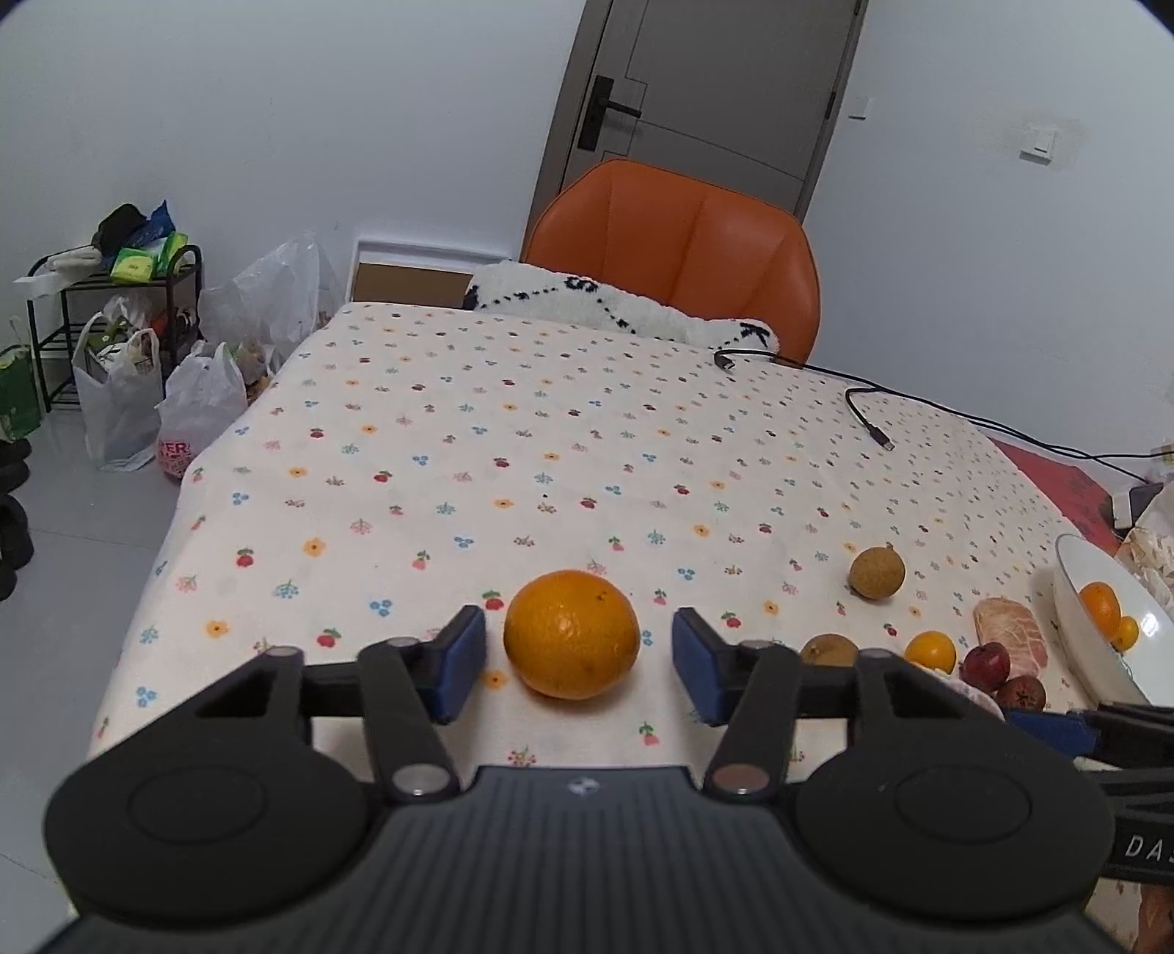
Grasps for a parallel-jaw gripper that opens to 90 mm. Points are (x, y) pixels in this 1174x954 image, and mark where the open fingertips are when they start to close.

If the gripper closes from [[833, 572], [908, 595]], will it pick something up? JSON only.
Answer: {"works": true}

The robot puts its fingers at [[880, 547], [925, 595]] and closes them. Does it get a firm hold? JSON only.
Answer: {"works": false, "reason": "misses"}

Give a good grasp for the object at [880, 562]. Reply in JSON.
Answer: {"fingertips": [[847, 557], [897, 610]]}

